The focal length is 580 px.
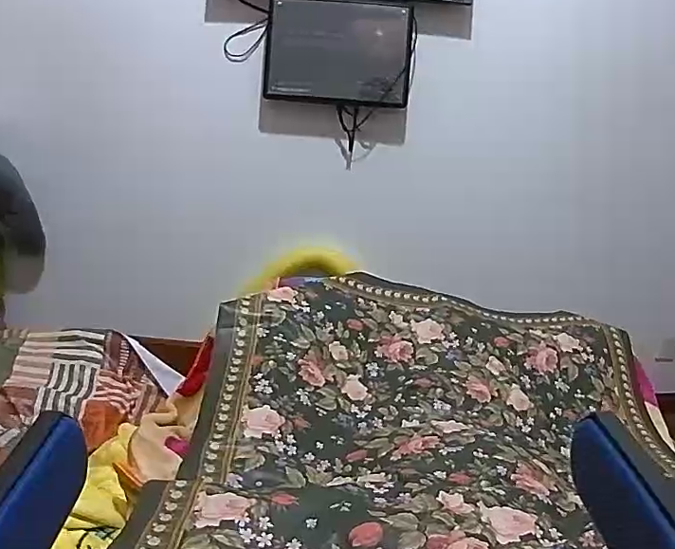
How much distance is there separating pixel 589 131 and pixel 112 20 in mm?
1447

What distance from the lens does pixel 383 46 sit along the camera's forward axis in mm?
1458

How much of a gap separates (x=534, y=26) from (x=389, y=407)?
49.02 inches

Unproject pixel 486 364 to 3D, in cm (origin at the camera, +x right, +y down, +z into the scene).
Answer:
(23.7, 14.4, 90.1)

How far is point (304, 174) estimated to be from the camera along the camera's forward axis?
5.352 feet

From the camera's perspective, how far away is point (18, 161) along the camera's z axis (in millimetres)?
1595

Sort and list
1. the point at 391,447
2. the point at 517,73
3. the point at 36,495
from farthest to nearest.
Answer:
the point at 517,73
the point at 391,447
the point at 36,495

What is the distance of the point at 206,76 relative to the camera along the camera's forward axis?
155.1 centimetres

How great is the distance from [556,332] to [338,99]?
855 mm

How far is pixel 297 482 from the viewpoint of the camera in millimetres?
636

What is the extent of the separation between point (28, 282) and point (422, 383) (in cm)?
142.5

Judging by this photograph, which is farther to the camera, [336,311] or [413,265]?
[413,265]

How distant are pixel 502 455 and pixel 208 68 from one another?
1324 mm

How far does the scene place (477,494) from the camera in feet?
1.69

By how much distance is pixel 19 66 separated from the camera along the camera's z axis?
1.52 metres

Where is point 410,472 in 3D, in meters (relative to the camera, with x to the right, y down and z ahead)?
(0.074, 0.200, 0.564)

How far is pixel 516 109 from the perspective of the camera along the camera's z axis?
1575mm

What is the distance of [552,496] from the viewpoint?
1.837ft

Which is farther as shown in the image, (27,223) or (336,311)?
(27,223)

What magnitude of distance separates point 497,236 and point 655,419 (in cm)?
87.6

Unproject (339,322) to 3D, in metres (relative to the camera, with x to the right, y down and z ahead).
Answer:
(0.004, 0.077, 0.926)

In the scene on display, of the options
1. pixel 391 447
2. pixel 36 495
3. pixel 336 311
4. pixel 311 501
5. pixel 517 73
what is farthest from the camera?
pixel 517 73
